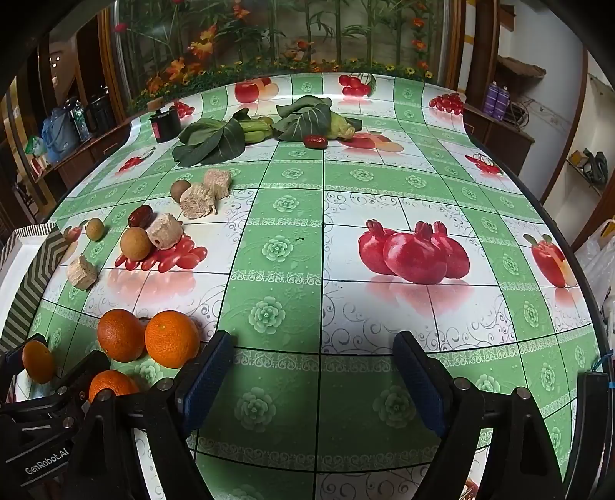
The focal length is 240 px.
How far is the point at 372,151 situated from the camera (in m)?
0.258

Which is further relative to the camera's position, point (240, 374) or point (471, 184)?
point (471, 184)

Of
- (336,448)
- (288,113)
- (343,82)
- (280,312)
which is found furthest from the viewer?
(343,82)

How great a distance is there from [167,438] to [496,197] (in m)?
0.349

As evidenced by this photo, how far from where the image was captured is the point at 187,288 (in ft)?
0.462

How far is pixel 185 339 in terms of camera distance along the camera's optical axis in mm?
102

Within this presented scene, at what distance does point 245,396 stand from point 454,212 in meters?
0.224

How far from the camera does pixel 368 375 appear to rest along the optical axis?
110mm

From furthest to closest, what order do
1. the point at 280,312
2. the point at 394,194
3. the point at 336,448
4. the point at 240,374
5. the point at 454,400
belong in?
the point at 394,194
the point at 280,312
the point at 240,374
the point at 336,448
the point at 454,400

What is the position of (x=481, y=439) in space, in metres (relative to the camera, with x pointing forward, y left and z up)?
(0.081, -0.097, -0.093)

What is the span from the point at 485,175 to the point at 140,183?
18.70 inches

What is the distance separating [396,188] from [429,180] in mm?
53

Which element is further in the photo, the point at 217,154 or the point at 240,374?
the point at 217,154

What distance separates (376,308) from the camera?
13.2cm

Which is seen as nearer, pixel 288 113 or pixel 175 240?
pixel 175 240

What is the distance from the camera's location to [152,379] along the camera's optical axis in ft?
0.341

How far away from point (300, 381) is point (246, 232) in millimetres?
112

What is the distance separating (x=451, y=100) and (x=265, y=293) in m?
0.508

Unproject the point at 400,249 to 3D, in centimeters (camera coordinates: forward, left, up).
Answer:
(16.0, -6.5, 1.7)

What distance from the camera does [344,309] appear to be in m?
0.133

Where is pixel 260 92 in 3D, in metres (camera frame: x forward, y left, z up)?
(0.360, 0.097, 0.359)

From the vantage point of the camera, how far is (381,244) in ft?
0.534

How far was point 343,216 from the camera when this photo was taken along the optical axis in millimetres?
180
